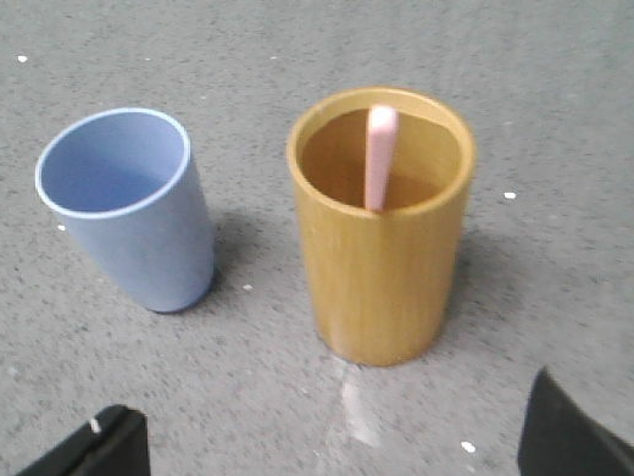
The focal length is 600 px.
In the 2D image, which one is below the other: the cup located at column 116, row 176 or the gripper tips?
The gripper tips appear below the cup located at column 116, row 176 in the 2D image.
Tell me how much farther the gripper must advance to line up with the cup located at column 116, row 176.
That'd be 0.250 m.
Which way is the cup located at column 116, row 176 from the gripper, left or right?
Pretty sure it's left.
